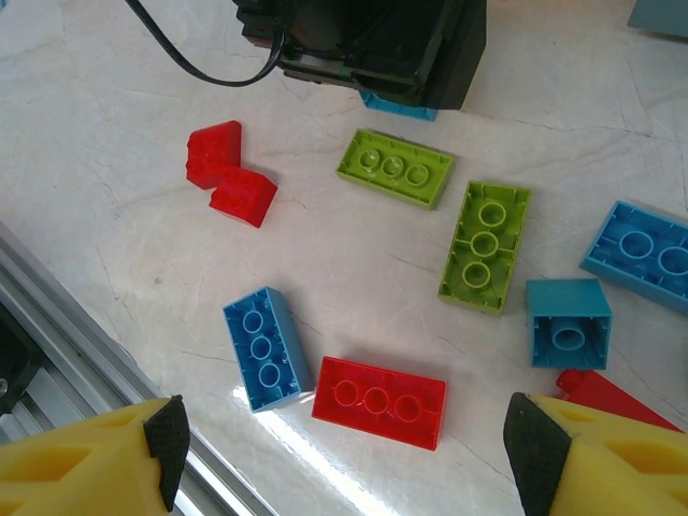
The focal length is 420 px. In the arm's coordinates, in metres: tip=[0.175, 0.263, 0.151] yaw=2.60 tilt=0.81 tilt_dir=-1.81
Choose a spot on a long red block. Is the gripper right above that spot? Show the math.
Long red block: at (395, 405)
Going straight down, the gripper lands at: (421, 404)
Gap right in the picture ~ -0.013 m
Gap up in the picture ~ -0.001 m
Picture right, in the arm's axes = (cos(yaw), sin(yaw)) = (cos(2.60), sin(2.60)) = (-0.857, 0.516)
Picture up, in the arm's axes = (-sin(yaw), cos(yaw)) = (-0.516, -0.857)
Move = gap right * picture right + gap up * picture up = -0.013 * (-0.857, 0.516) + (-0.001) * (-0.516, -0.857) = (0.012, -0.006) m
Goal = tip + move = (0.175, 0.263) + (0.012, -0.006) = (0.187, 0.257) m
Distance to move = sqrt(0.012**2 + (-0.006)**2) = 0.013 m
Lined up (within 0.02 m)? 0.013 < 0.02, so yes
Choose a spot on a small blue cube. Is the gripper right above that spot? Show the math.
Small blue cube: at (570, 312)
Going straight down, the gripper lands at: (421, 404)
Gap right in the picture ~ 0.068 m
Gap up in the picture ~ 0.037 m
Picture right, in the arm's axes = (cos(yaw), sin(yaw)) = (cos(2.60), sin(2.60)) = (-0.857, 0.516)
Picture up, in the arm's axes = (-sin(yaw), cos(yaw)) = (-0.516, -0.857)
Move = gap right * picture right + gap up * picture up = 0.068 * (-0.857, 0.516) + 0.037 * (-0.516, -0.857) = (-0.077, 0.003) m
Goal = tip + move = (0.175, 0.263) + (-0.077, 0.003) = (0.098, 0.266) m
Distance to move = sqrt((-0.077)**2 + 0.003**2) = 0.077 m
Lined up (within 0.02 m)? 0.077 >= 0.02, so no
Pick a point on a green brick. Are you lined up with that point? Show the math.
Green brick: at (486, 242)
Going straight down, the gripper lands at: (421, 404)
Gap right in the picture ~ 0.038 m
Gap up in the picture ~ 0.078 m
Picture right, in the arm's axes = (cos(yaw), sin(yaw)) = (cos(2.60), sin(2.60)) = (-0.857, 0.516)
Picture up, in the arm's axes = (-sin(yaw), cos(yaw)) = (-0.516, -0.857)
Move = gap right * picture right + gap up * picture up = 0.038 * (-0.857, 0.516) + 0.078 * (-0.516, -0.857) = (-0.073, -0.047) m
Goal = tip + move = (0.175, 0.263) + (-0.073, -0.047) = (0.102, 0.216) m
Distance to move = sqrt((-0.073)**2 + (-0.047)**2) = 0.087 m
Lined up (within 0.02 m)? 0.087 >= 0.02, so no
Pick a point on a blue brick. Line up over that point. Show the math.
Blue brick: at (269, 349)
Going straight down, the gripper lands at: (421, 404)
Gap right in the picture ~ -0.087 m
Gap up in the picture ~ 0.030 m
Picture right, in the arm's axes = (cos(yaw), sin(yaw)) = (cos(2.60), sin(2.60)) = (-0.857, 0.516)
Picture up, in the arm's axes = (-sin(yaw), cos(yaw)) = (-0.516, -0.857)
Move = gap right * picture right + gap up * picture up = -0.087 * (-0.857, 0.516) + 0.030 * (-0.516, -0.857) = (0.059, -0.071) m
Goal = tip + move = (0.175, 0.263) + (0.059, -0.071) = (0.234, 0.192) m
Distance to move = sqrt(0.059**2 + (-0.071)**2) = 0.092 m
Lined up to begin with (within 0.02 m)? 0.092 >= 0.02, so no
